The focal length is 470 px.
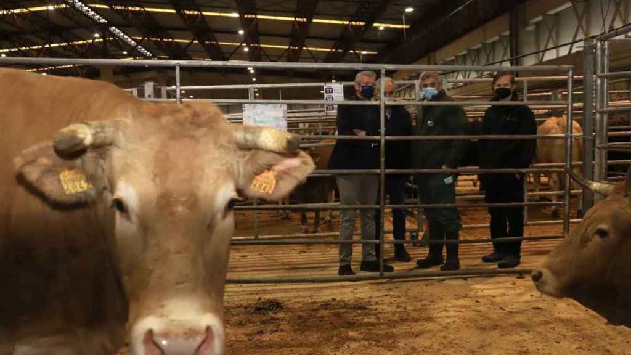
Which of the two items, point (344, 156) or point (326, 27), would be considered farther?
point (326, 27)

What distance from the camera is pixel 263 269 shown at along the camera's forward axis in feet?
17.5

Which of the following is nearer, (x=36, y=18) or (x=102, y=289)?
(x=102, y=289)

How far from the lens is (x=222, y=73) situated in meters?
24.9

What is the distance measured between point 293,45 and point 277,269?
14.2 m

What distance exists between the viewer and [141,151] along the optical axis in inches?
67.4

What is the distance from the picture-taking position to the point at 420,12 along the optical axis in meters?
15.5

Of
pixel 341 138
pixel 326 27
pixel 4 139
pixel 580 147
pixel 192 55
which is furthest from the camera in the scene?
pixel 192 55

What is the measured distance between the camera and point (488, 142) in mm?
5105

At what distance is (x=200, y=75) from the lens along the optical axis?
2573 cm

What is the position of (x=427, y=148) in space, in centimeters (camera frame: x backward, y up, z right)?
(-495, 30, 119)

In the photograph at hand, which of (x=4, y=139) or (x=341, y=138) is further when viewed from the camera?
(x=341, y=138)

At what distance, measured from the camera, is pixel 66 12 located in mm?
15766

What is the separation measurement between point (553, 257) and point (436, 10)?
13.5 m

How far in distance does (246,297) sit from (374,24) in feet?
45.0

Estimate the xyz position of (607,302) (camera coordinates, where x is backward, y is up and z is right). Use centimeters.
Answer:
(-298, -80, 186)

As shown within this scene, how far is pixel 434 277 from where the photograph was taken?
489 centimetres

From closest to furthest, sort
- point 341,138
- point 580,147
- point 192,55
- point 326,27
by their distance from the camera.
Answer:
point 341,138
point 580,147
point 326,27
point 192,55

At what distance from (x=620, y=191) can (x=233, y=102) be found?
3.26 metres

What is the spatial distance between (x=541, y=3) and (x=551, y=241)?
8045 millimetres

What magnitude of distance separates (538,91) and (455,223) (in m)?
8.97

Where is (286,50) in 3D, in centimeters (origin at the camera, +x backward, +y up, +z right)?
(-1948, 529, -119)

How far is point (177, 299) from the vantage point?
156 centimetres
